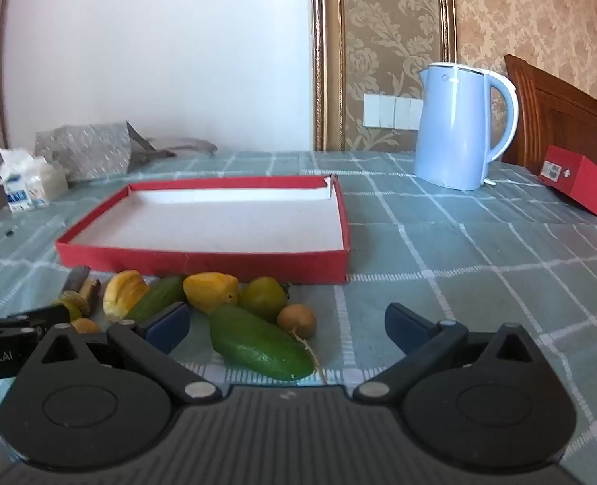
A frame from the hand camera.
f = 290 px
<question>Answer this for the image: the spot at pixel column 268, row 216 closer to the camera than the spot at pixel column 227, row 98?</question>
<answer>Yes</answer>
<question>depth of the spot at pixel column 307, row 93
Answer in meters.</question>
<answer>0.770</answer>
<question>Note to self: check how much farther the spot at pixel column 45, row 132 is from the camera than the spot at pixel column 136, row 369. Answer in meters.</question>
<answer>0.413</answer>
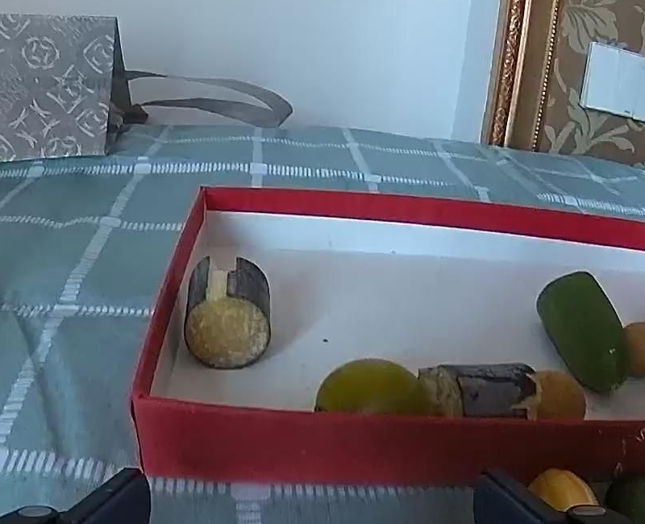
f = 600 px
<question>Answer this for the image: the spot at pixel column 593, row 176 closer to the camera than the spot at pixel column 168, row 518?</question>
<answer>No</answer>
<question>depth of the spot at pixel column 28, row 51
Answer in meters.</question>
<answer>0.426</answer>
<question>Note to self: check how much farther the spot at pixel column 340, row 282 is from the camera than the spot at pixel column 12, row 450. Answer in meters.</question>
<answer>0.130</answer>
